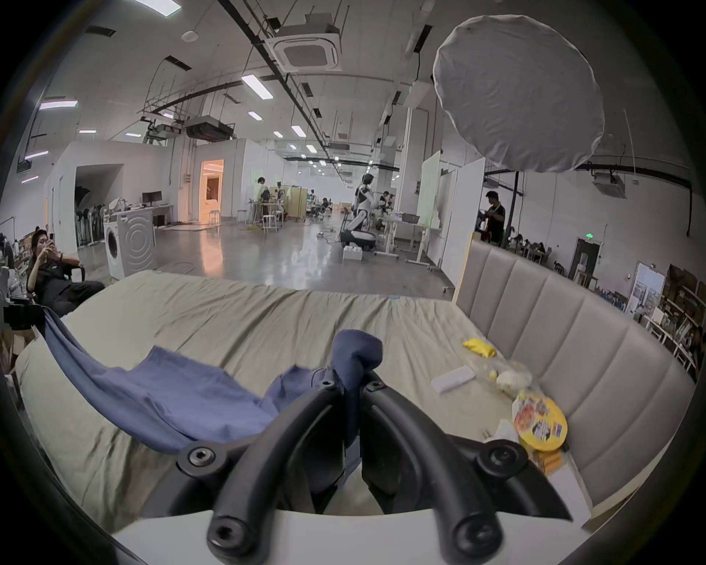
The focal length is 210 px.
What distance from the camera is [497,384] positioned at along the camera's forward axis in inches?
18.13

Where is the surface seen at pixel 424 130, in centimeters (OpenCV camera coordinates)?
(200.9, -429.1, 464.8)

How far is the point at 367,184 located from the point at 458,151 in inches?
169.64

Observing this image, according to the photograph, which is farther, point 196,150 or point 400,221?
point 196,150

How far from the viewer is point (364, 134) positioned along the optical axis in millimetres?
6234

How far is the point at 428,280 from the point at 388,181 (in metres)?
4.842

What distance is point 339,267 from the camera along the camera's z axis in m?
3.053

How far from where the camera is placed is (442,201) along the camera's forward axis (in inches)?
135.06

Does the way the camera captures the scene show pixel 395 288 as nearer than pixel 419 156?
Yes

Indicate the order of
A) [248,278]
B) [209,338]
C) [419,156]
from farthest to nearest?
[419,156]
[248,278]
[209,338]

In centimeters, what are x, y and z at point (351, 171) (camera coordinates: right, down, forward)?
(-6.1, -371.6, 638.5)

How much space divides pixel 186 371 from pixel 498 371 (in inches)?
34.66

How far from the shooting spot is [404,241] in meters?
5.319

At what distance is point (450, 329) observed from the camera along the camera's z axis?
0.772 metres

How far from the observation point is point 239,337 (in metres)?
0.580

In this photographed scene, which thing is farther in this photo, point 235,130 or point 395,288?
point 235,130

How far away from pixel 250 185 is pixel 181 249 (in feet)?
12.787

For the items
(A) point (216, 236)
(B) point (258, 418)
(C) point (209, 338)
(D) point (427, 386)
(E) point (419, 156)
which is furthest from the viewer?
(E) point (419, 156)

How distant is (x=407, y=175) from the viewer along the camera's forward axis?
5092 mm

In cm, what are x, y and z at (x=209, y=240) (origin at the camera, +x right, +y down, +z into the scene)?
(-326.5, -96.9, 394.8)

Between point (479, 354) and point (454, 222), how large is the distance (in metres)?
2.757

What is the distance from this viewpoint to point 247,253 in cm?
334.3

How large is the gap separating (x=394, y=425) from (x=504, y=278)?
31.59 inches
